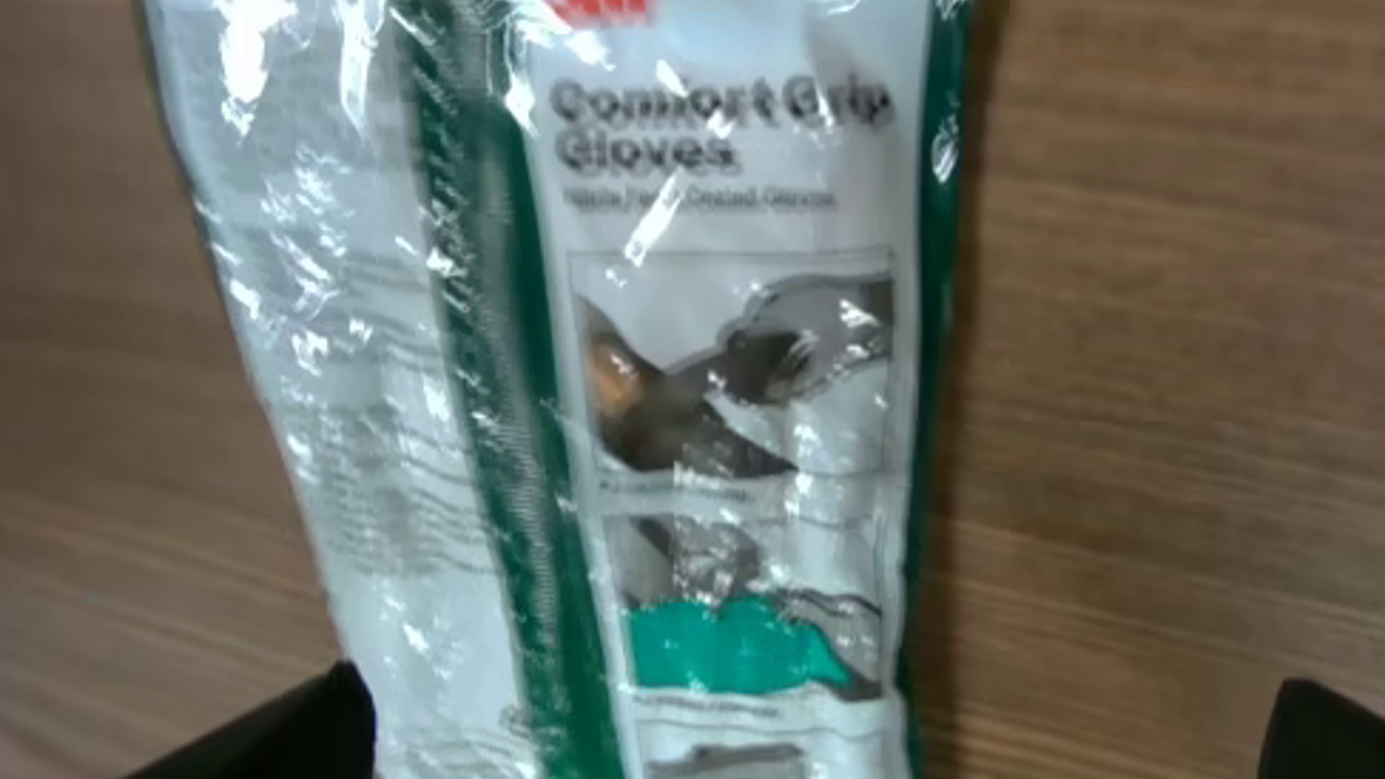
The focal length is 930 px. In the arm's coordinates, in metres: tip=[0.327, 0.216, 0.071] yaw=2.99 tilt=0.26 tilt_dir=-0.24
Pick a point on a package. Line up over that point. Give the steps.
Package: pixel (564, 98)
Going straight down, the gripper lands at: (924, 435)
Offset right in the image ≈ -0.055 m
Offset up in the image ≈ 0.054 m
Image right, in the arm's axes = (cos(yaw), sin(yaw)) = (cos(2.99), sin(2.99)) = (-0.989, 0.151)
Image up, in the arm's axes = (-sin(yaw), cos(yaw)) = (-0.151, -0.989)
Move = offset right * image right + offset up * image up = -0.055 * (-0.989, 0.151) + 0.054 * (-0.151, -0.989) = (0.046, -0.062) m
Goal = tip + move = (0.327, 0.216) + (0.046, -0.062) = (0.373, 0.154) m
Length of the move = sqrt(0.046^2 + (-0.062)^2) = 0.077 m
Lined up before the move (within 0.02 m)? 0.077 >= 0.02, so no
